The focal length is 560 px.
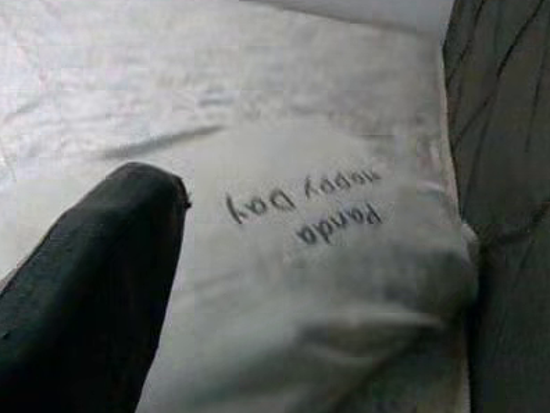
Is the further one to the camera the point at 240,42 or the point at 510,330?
the point at 240,42

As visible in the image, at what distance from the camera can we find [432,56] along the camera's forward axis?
1.221 m

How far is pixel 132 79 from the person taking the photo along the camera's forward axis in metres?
0.974

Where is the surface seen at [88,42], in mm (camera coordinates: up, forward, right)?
(310, 1081, -350)

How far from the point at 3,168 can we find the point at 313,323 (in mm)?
506

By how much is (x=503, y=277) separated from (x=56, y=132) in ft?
2.044

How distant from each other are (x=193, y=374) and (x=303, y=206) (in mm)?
160

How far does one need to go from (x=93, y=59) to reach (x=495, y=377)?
85.2cm

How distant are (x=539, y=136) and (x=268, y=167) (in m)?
0.235

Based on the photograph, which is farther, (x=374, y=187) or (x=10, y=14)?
(x=10, y=14)

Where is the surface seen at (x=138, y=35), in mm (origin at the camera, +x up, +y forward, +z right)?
(342, 1136, -271)

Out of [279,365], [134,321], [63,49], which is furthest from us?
[63,49]

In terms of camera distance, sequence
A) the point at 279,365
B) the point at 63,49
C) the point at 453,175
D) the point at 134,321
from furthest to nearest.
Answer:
the point at 63,49, the point at 453,175, the point at 279,365, the point at 134,321

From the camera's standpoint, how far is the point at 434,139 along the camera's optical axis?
3.019 ft

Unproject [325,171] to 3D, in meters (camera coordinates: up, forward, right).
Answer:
(0.031, 0.506, 0.046)

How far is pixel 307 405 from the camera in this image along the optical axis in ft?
1.342

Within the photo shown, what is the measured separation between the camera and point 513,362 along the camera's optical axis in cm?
43.1

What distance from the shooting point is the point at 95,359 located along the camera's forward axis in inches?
2.82

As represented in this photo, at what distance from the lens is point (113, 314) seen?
0.075 meters

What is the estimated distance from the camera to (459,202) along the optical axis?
0.751 meters

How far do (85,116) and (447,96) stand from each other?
0.638 meters

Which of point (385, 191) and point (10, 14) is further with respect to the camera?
point (10, 14)

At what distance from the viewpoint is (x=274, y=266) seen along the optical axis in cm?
42.2
